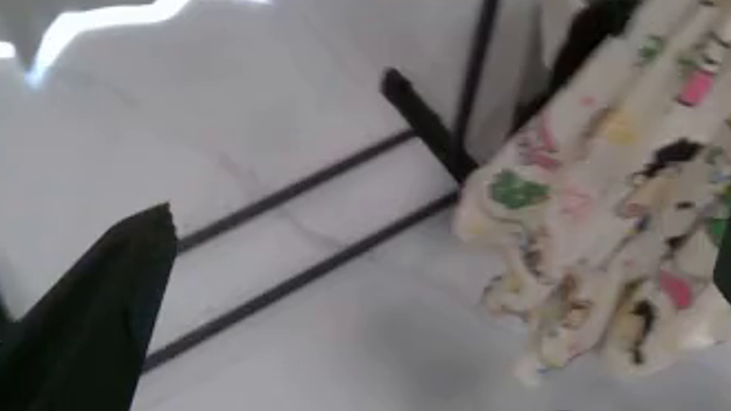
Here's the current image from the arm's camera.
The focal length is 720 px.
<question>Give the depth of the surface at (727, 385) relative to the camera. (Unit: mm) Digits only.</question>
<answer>1009</answer>
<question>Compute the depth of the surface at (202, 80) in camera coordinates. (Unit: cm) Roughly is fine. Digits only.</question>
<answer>127</answer>
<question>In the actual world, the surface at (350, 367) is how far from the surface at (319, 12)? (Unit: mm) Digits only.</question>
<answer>706</answer>
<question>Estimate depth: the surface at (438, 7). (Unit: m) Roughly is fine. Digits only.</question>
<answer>1.41</answer>
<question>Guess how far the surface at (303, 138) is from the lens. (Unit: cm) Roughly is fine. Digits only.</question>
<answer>122</answer>
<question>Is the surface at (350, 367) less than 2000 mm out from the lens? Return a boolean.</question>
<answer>true</answer>
